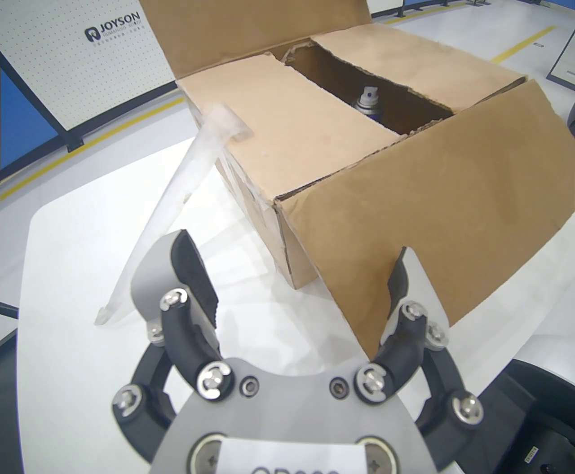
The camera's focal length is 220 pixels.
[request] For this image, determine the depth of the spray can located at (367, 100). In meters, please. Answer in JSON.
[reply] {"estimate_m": 0.275}
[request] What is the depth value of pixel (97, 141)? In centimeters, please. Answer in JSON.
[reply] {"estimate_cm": 170.2}
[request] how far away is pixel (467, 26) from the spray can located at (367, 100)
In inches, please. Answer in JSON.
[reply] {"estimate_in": 143.9}
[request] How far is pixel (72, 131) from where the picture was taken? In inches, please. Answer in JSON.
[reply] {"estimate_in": 65.8}
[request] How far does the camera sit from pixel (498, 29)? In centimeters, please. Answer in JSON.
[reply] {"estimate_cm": 219.6}
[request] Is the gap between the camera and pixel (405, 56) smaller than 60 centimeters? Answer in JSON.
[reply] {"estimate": true}
